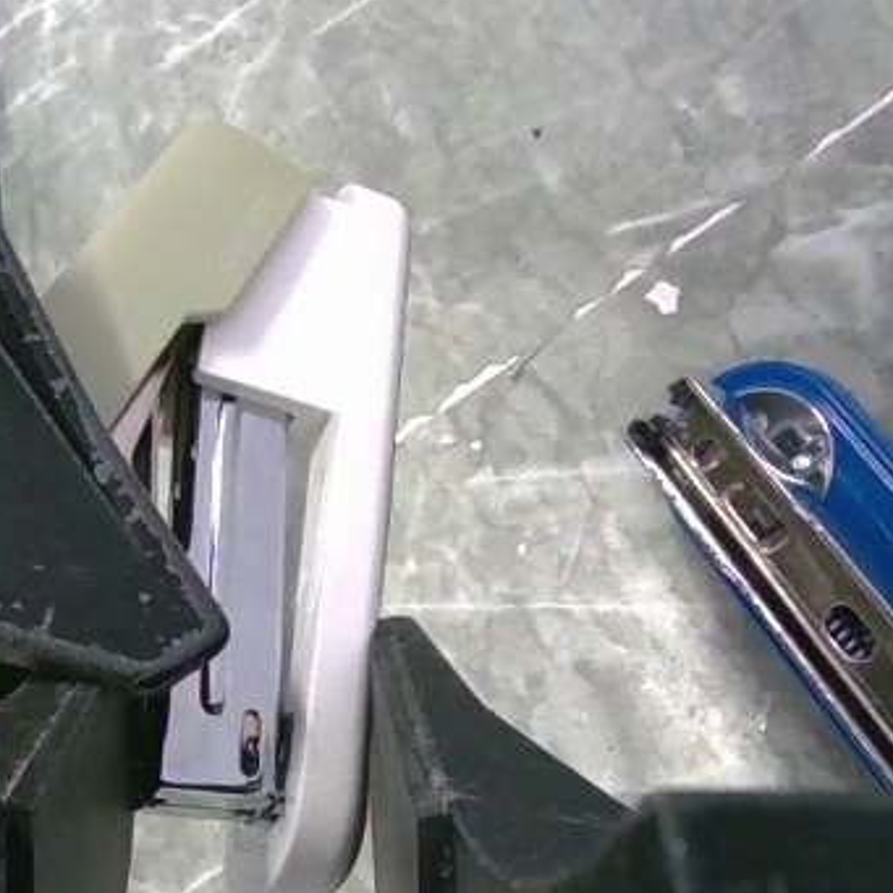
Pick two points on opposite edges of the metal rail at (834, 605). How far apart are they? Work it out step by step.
Real size ≈ 1.5 cm
Opposite edges: (784, 646), (865, 580)
Size in the image = √((865 - 784)² + (646 - 580)²) = 104 px
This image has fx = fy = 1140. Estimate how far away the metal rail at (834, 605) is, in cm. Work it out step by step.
Distance from the camera = focal length · real size / size in the image = 1140 · 1.5 / 104 = 16.4 cm
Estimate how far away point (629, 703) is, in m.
0.22
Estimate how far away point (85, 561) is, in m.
0.12
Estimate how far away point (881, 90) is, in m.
0.21
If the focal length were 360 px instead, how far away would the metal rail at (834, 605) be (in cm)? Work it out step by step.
Distance from the camera = focal length · real size / size in the image = 360 · 1.5 / 104 = 5.2 cm
